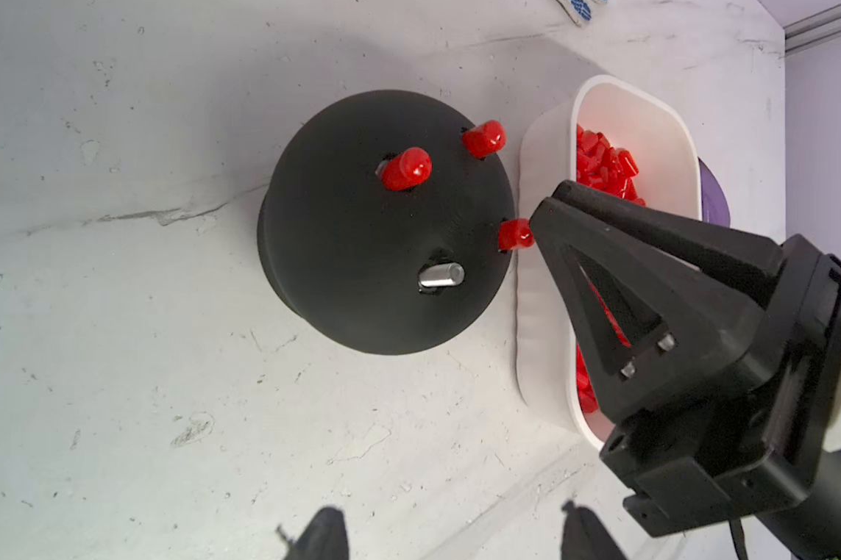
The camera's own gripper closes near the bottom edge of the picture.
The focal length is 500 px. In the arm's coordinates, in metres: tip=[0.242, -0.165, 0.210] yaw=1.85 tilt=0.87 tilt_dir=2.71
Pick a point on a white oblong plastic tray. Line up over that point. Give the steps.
White oblong plastic tray: at (614, 109)
Going straight down, the gripper lands at: (225, 411)
Offset right in the picture ≈ 0.265 m
Offset up in the picture ≈ 0.202 m
Picture right, in the arm's axes = (cos(yaw), sin(yaw)) = (cos(1.85), sin(1.85)) = (-0.276, 0.961)
Picture up, in the arm's axes = (-sin(yaw), cos(yaw)) = (-0.961, -0.276)
Move = offset right × picture right + offset up × picture up = 0.265 × (-0.276, 0.961) + 0.202 × (-0.961, -0.276) = (-0.267, 0.199) m
Target = tip + move = (0.242, -0.165) + (-0.267, 0.199) = (-0.025, 0.034) m
Distance to move = √((-0.267)² + 0.199²) = 0.333 m
Already lined up (within 0.02 m)? 0.333 ≥ 0.02, so no
